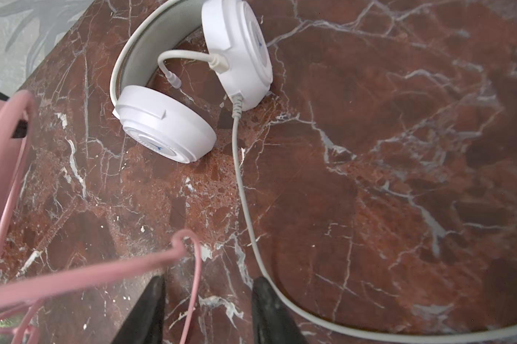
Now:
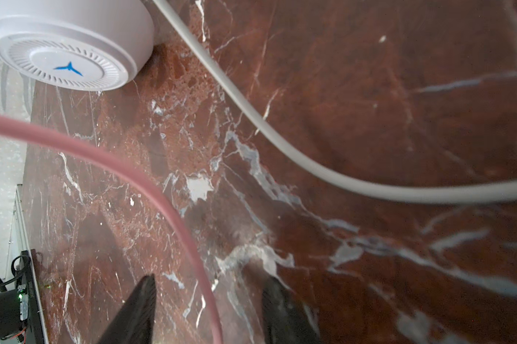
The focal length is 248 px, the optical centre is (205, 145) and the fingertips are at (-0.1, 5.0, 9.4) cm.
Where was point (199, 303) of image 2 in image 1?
[176, 316]
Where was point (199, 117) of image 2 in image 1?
[218, 213]
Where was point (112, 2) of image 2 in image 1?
[205, 138]
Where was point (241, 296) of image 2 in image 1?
[207, 322]
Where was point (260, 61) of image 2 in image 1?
[264, 213]
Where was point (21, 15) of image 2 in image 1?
[162, 132]
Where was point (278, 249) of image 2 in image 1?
[237, 307]
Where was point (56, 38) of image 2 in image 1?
[164, 141]
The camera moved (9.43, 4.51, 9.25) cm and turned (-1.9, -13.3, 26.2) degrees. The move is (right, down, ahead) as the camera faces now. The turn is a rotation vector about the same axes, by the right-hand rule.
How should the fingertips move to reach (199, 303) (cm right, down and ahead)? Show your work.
In image 1: (176, 316)
Lens distortion: small
Without the rotation = (176, 316) rotated by (1.9, 13.3, -26.2) degrees = (310, 292)
Parallax in x = 310 - 199 = 111 px
Pixels from centre = 310 - 205 = 105 px
Depth = (focal length * move right - pixels from centre * move ahead) / parallax = (248 * 9.43 - 105 * 9.25) / 111 = (2338.64 - 971.25) / 111 = 1367.39 / 111 = 12.3 cm
Right of the camera: about -0.3 cm
Down from the camera: about 7.3 cm
From the fingertips = (right, down, depth) - fingertips = (-0.3, 7.3, 12.3) - (-0.1, 5.0, 9.4) = (-0.2, 2.3, 2.9) cm
Would closing now pinch that exact spot? no
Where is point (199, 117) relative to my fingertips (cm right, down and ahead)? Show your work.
In image 1: (218, 213)
Lens distortion: small
Without the rotation = (218, 213) rotated by (1.9, 13.3, -26.2) degrees = (304, 181)
Parallax in x = 304 - 199 = 105 px
Pixels from centre = 304 - 205 = 99 px
Depth = (focal length * move right - pixels from centre * move ahead) / parallax = (248 * 9.43 - 99 * 9.25) / 105 = (2338.64 - 915.75) / 105 = 1422.89 / 105 = 13.6 cm
Right of the camera = (x - centre x) * depth / focal length = (199 - 205) * 13.6 / 248 = -0.3 cm
Down from the camera = (y - centre y) * depth / focal length = (117 - 145) * 13.6 / 248 = -1.5 cm
From the fingertips = (right, down, depth) - fingertips = (-0.3, -1.5, 13.6) - (-0.1, 5.0, 9.4) = (-0.2, -6.5, 4.2) cm
Would closing now pinch that exact spot? no
